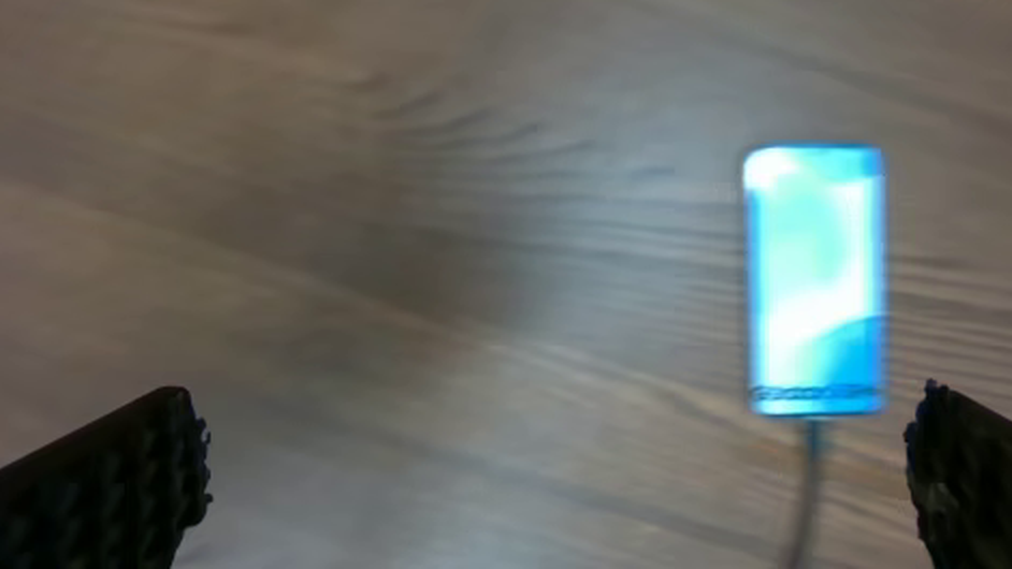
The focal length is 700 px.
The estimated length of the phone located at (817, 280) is 6.1 in.
